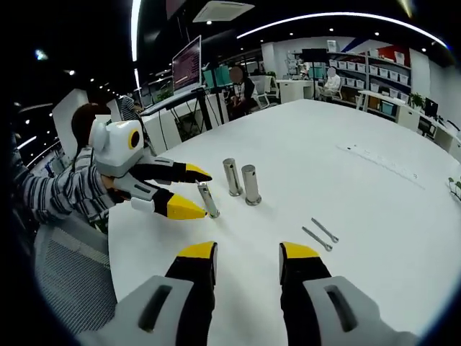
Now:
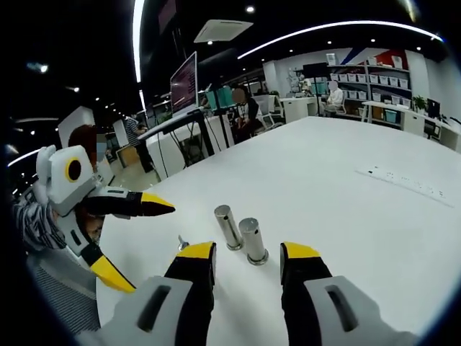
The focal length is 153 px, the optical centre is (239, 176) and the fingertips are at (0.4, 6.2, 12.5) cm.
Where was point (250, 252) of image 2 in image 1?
[247, 195]
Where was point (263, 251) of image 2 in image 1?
[257, 195]
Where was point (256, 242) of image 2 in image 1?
[252, 184]
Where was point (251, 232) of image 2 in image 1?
[250, 173]
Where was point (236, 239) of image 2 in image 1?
[237, 188]
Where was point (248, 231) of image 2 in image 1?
[247, 172]
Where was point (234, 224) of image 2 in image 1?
[237, 174]
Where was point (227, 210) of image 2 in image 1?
[233, 162]
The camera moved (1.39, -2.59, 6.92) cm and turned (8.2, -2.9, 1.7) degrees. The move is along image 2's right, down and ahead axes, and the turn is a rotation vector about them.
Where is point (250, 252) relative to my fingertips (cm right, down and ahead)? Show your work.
Match in image 1: (247, 195)
Lens distortion: too large to triangulate
Depth ≈ 15.2 cm
Right of the camera ≈ 1.1 cm
Down from the camera ≈ 8.3 cm
Offset = (right, down, depth) - fingertips = (1.1, 8.3, 15.2) - (0.4, 6.2, 12.5) = (0.7, 2.1, 2.7) cm
Between the fingers? no
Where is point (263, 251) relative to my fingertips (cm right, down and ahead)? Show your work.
Match in image 1: (257, 195)
Lens distortion: too large to triangulate
Depth ≈ 15.6 cm
Right of the camera ≈ 2.6 cm
Down from the camera ≈ 8.4 cm
Offset = (right, down, depth) - fingertips = (2.6, 8.4, 15.6) - (0.4, 6.2, 12.5) = (2.2, 2.2, 3.1) cm
Between the fingers? no
